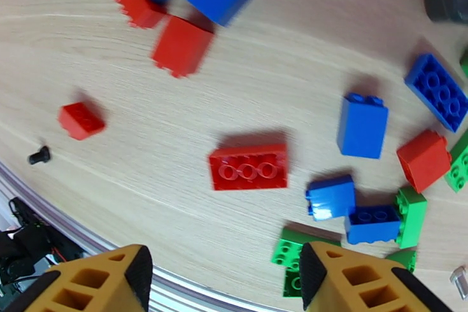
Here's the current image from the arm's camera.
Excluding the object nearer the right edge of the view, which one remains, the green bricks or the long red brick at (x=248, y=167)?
the long red brick
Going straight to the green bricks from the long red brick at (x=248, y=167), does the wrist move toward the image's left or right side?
right
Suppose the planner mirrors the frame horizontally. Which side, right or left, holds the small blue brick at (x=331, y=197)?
left
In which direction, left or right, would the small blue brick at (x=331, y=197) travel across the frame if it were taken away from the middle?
right
